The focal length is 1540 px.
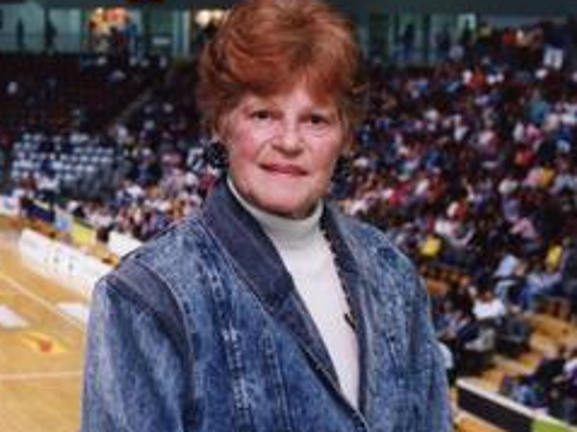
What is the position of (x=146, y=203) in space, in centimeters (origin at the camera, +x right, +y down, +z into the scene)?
(-287, -24, 3109)

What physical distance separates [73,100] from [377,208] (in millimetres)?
18591

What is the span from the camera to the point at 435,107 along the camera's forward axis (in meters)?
32.1

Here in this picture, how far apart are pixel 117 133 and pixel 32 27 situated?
1115cm

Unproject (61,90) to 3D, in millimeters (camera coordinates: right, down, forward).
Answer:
(-6443, -3580, 43583)

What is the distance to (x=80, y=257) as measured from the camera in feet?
94.5

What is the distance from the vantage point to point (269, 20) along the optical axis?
2133mm

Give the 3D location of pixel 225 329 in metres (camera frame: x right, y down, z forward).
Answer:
(-0.08, 0.15, 2.01)

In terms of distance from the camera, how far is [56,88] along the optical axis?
4366 cm

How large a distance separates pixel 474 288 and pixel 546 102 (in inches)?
334

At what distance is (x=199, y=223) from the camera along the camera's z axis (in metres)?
2.11

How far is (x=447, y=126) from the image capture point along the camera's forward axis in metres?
30.2

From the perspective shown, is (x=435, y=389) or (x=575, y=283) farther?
(x=575, y=283)

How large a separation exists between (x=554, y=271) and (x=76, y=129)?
21.8 metres

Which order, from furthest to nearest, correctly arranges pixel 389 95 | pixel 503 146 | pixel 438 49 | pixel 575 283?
pixel 438 49, pixel 389 95, pixel 503 146, pixel 575 283

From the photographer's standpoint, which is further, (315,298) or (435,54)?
(435,54)

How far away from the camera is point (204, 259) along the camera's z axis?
2.05 meters

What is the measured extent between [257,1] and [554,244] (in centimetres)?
2095

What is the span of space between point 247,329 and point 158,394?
0.53ft

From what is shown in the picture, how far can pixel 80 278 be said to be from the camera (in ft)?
92.5

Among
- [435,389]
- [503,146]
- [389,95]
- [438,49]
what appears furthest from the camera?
[438,49]

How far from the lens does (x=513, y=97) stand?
101 feet
